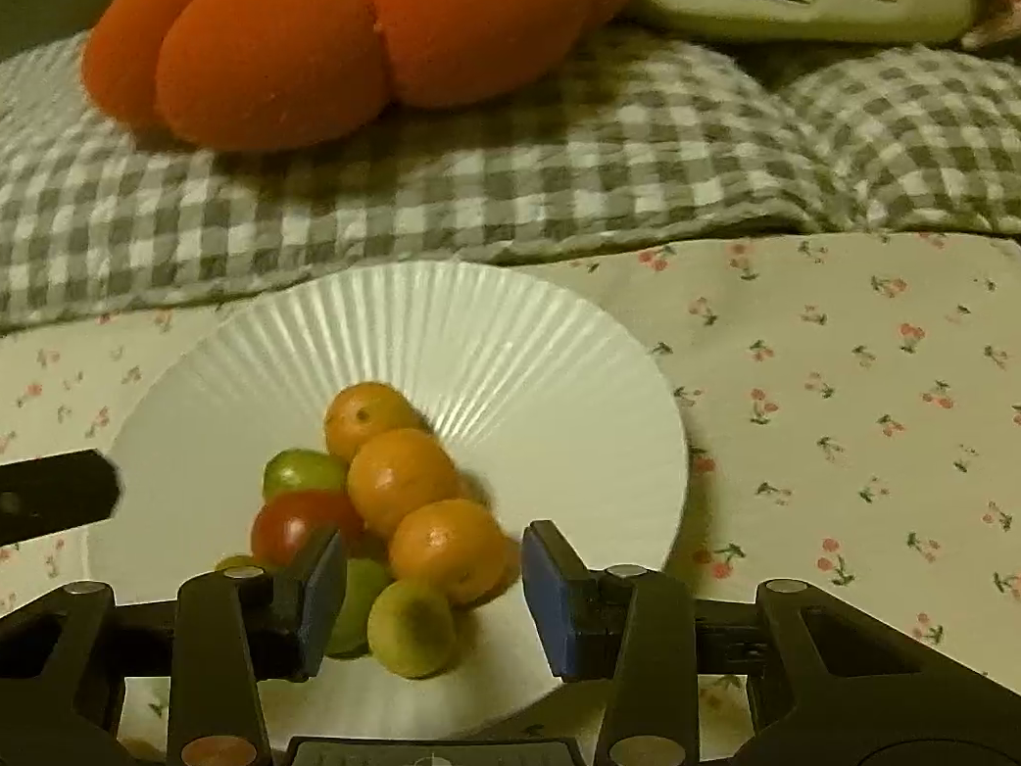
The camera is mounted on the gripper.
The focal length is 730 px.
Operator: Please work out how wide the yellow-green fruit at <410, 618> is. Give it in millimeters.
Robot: around 25 millimeters
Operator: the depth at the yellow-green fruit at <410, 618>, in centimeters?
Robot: around 19.2 centimeters
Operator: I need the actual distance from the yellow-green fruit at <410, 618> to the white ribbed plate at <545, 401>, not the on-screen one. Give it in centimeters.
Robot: around 11.0 centimeters
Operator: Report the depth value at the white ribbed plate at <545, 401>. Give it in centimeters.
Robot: around 27.3 centimeters
